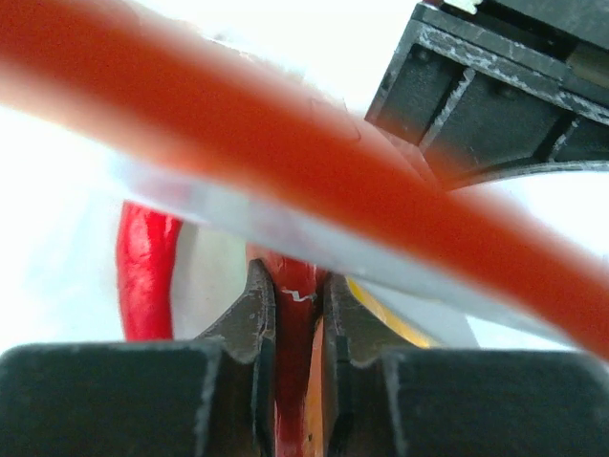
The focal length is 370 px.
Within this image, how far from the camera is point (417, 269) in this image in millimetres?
164

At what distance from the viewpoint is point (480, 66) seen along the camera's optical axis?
0.112 metres

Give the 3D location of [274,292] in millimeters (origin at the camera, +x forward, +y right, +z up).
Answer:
(113, -9, -19)

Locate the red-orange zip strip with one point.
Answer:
(285, 162)

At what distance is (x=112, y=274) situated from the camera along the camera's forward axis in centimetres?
15.2

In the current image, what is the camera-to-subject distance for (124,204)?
0.148 m

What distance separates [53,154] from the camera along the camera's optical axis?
13.7cm

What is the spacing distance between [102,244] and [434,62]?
5.49 inches

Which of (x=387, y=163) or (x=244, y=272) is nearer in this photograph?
(x=387, y=163)

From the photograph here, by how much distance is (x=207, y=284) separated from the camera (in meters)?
0.170

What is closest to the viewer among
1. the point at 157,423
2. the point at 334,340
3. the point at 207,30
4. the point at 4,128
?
the point at 157,423

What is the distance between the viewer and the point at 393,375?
3.7 centimetres

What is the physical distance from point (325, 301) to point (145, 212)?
8.6 centimetres

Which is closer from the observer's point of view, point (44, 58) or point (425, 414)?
point (425, 414)

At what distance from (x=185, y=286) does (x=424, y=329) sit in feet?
0.395

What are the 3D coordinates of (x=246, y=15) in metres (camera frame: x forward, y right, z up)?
(0.167, -0.026, 0.096)

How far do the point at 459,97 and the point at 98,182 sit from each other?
0.445 feet

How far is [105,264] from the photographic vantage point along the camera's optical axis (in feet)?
0.492
